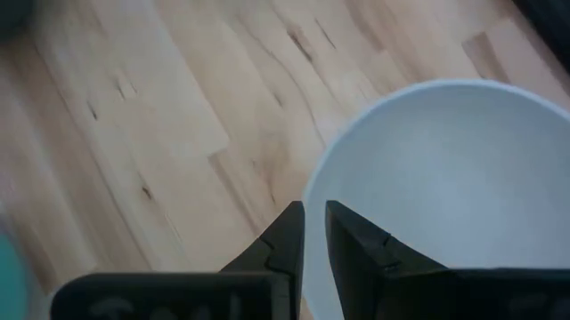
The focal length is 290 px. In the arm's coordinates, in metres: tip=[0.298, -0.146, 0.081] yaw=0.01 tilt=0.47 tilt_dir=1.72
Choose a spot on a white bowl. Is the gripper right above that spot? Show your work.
White bowl: at (445, 178)
Where the gripper would land: (311, 202)
Offset right in the image: about 0.090 m
Offset up in the image: about 0.016 m
Image right, in the arm's axes = (cos(yaw), sin(yaw)) = (cos(0.01), sin(0.01)) = (1.000, 0.010)
Image up, in the arm's axes = (-sin(yaw), cos(yaw)) = (-0.010, 1.000)
Move = offset right * image right + offset up * image up = 0.090 * (1.000, 0.010) + 0.016 * (-0.010, 1.000) = (0.090, 0.017) m
Goal = tip + move = (0.298, -0.146) + (0.090, 0.017) = (0.388, -0.129) m
Length of the move = sqrt(0.090^2 + 0.017^2) = 0.092 m
Lined up (within 0.02 m)? 0.092 >= 0.02, so no
